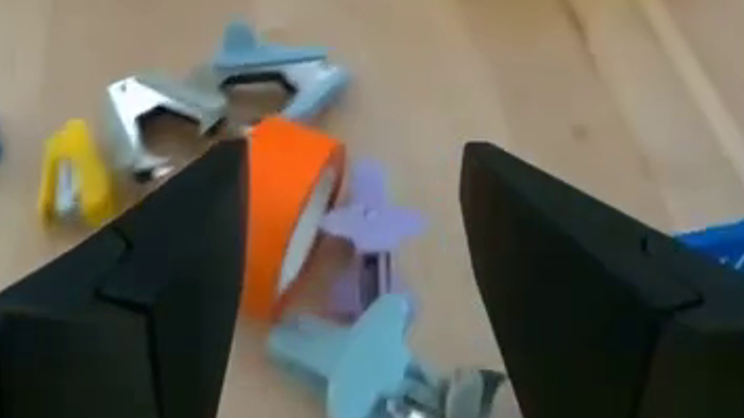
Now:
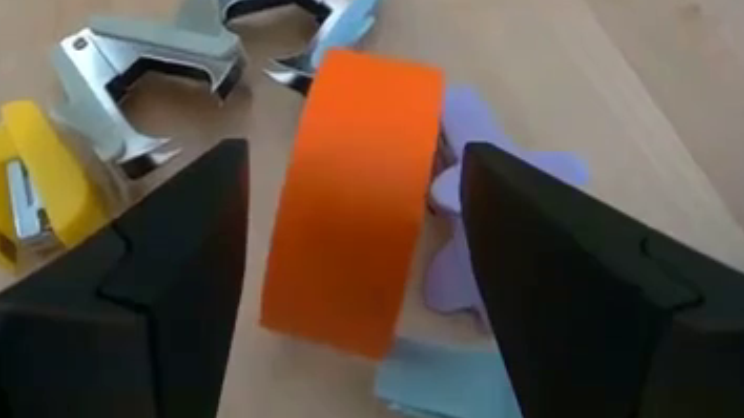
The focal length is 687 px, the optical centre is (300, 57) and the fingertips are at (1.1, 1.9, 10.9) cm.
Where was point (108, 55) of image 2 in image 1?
[139, 98]
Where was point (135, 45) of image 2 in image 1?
[158, 94]
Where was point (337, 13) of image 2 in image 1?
[300, 93]
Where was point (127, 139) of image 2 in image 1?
[139, 156]
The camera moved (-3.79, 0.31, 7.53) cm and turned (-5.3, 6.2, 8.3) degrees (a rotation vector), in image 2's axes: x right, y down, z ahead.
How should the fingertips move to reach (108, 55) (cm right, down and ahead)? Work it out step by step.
Match in image 1: (139, 98)
Lens distortion: small
Without the rotation = (139, 98) rotated by (5.3, -6.2, -8.3) degrees = (62, 64)
Disparity in x = 62 - 108 = -46 px
Pixels from centre = 62 - 300 = -238 px
Depth = (focal length * move right - pixels from centre * move ahead) / disparity = (687 * (-3.79) - (-238) * 7.53) / (-46) = (-2603.73 - (-1792.14)) / (-46) = -811.59 / (-46) = 17.6 cm
Right of the camera = (x - centre x) * depth / focal length = (108 - 300) * 17.6 / 687 = -4.9 cm
Down from the camera = (y - centre y) * depth / focal length = (55 - 57) * 17.6 / 687 = -0.1 cm
From the fingertips = (right, down, depth) - fingertips = (-4.9, -0.1, 17.6) - (1.1, 1.9, 10.9) = (-6.0, -2.0, 6.7) cm
Between the fingers? no
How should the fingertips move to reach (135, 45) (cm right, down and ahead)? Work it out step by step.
Match in image 1: (158, 94)
Lens distortion: small
Without the rotation = (158, 94) rotated by (5.3, -6.2, -8.3) degrees = (81, 57)
Disparity in x = 81 - 135 = -54 px
Pixels from centre = 81 - 300 = -219 px
Depth = (focal length * move right - pixels from centre * move ahead) / disparity = (687 * (-3.79) - (-219) * 7.53) / (-54) = (-2603.73 - (-1649.07)) / (-54) = -954.66 / (-54) = 17.7 cm
Right of the camera = (x - centre x) * depth / focal length = (135 - 300) * 17.7 / 687 = -4.3 cm
Down from the camera = (y - centre y) * depth / focal length = (45 - 57) * 17.7 / 687 = -0.3 cm
From the fingertips = (right, down, depth) - fingertips = (-4.3, -0.3, 17.7) - (1.1, 1.9, 10.9) = (-5.4, -2.2, 6.8) cm
Between the fingers? no
